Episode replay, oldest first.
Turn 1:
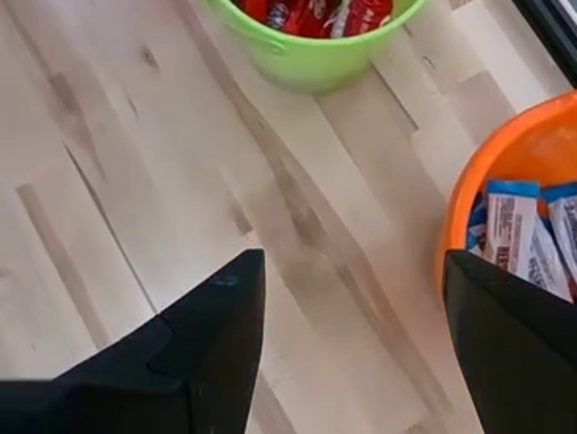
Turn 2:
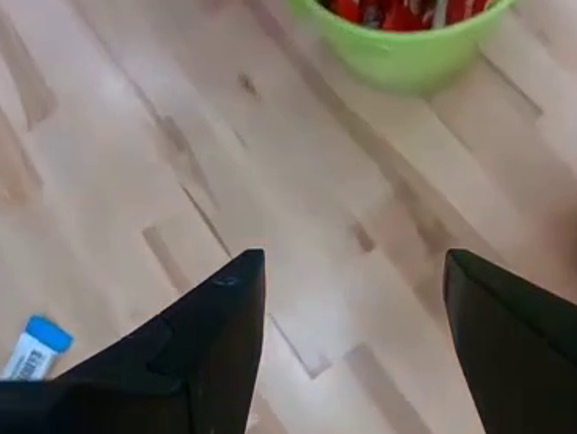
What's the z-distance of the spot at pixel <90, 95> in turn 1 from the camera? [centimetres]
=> 38.3 centimetres.
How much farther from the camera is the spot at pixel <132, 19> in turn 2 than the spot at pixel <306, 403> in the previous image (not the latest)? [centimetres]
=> 6.1 centimetres.
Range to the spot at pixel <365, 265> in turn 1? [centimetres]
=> 36.7 centimetres.
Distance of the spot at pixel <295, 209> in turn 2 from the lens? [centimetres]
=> 36.1 centimetres.
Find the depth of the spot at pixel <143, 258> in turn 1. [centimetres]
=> 36.7 centimetres.
